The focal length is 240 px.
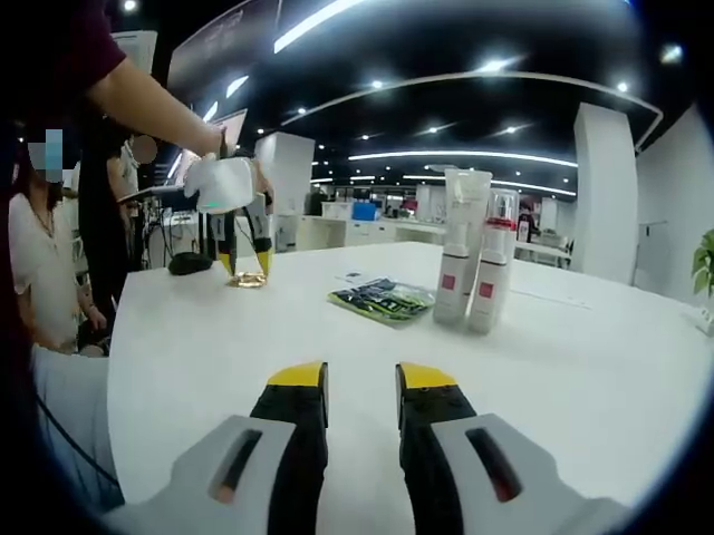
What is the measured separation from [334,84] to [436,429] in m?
3.767

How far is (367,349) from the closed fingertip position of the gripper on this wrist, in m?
0.088

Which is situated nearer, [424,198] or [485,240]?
[485,240]

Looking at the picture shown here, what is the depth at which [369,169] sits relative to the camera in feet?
17.282

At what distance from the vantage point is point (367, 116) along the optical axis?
3.817 meters

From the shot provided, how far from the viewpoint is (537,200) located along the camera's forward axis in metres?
4.058

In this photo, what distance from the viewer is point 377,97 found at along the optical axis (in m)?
3.084

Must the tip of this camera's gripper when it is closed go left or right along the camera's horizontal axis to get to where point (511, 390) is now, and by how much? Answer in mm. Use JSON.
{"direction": "right", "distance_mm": 113}

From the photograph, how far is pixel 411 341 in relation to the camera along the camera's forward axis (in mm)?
230

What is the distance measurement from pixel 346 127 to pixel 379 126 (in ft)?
2.355

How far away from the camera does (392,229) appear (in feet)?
9.088

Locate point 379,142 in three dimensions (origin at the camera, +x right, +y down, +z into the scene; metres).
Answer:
(0.410, -2.670, 4.794)

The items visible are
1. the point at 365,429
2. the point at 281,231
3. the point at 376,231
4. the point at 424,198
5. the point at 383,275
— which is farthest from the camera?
the point at 424,198

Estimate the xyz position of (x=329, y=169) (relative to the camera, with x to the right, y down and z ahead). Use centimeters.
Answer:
(-76.7, -220.5, 535.9)

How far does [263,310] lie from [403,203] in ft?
17.249

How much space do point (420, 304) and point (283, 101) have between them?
13.970ft

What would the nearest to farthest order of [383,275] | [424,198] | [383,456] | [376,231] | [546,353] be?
[383,456]
[546,353]
[383,275]
[376,231]
[424,198]

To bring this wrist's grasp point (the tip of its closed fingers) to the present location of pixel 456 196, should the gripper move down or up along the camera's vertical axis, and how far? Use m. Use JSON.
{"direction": "up", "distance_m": 0.134}

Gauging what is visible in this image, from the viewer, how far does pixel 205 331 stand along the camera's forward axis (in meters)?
0.198

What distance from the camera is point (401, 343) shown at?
225 millimetres

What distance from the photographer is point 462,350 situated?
0.695 ft

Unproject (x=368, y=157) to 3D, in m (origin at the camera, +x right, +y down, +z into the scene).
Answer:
(0.168, -2.433, 5.163)

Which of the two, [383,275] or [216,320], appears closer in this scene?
[216,320]

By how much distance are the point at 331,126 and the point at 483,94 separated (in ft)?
10.140

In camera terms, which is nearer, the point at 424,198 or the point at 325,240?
the point at 325,240

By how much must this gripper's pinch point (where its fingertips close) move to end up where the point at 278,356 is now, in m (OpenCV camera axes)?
(-0.084, 0.027, 0.057)

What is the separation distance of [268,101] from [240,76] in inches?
41.56
